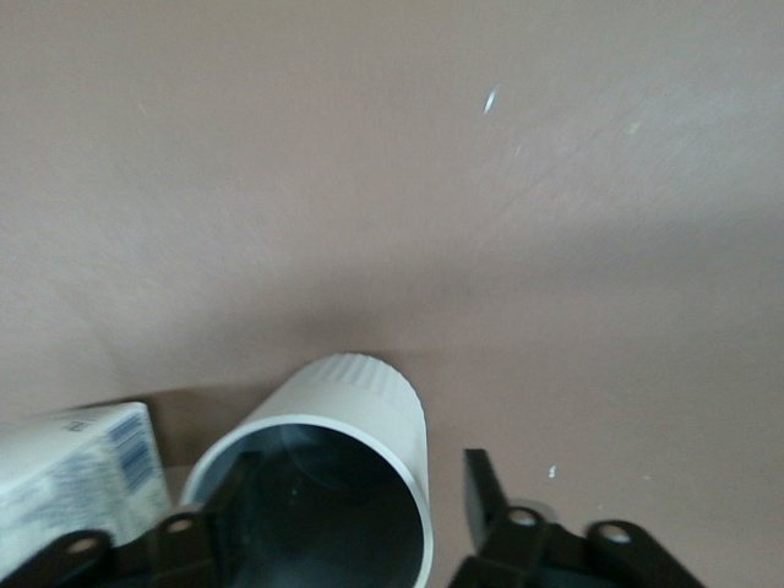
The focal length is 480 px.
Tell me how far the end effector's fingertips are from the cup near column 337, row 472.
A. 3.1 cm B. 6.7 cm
B
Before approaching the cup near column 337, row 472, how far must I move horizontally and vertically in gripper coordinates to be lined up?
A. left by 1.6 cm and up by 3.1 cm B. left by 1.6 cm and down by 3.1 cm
B
